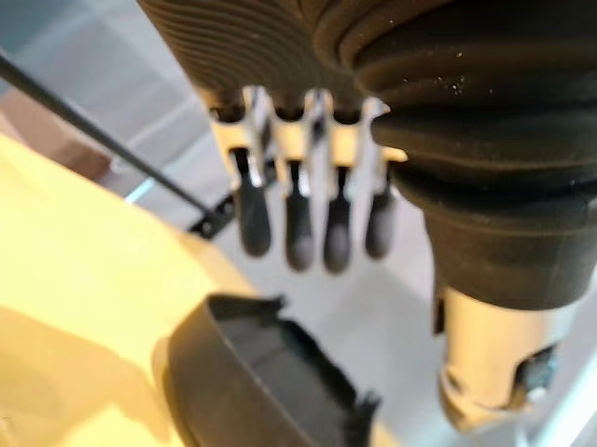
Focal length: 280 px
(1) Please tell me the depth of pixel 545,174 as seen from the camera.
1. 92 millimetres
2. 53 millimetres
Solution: 2.
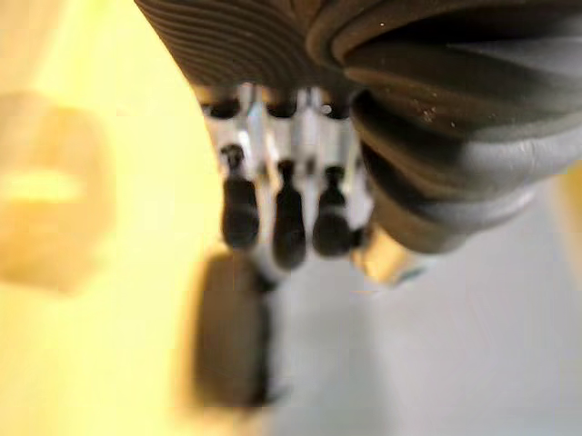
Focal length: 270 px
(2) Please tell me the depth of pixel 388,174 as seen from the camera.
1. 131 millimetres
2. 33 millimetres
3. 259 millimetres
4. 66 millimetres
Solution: 4.
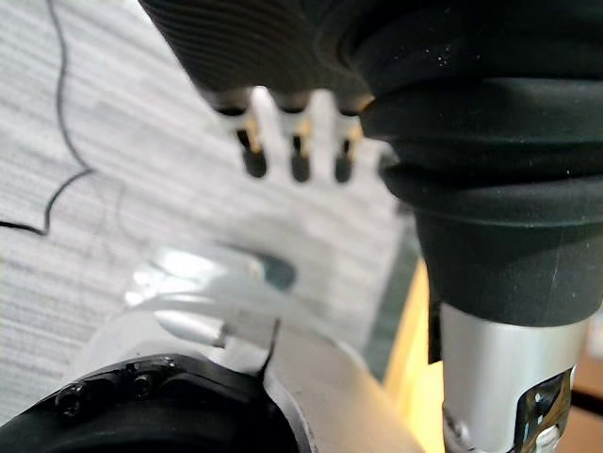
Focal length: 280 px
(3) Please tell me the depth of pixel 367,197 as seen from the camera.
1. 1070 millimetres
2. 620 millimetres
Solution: 2.
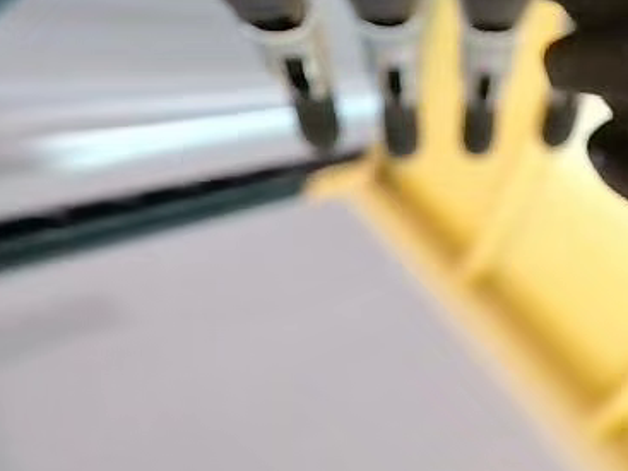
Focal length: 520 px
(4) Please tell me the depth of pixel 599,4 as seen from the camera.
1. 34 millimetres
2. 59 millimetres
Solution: 2.
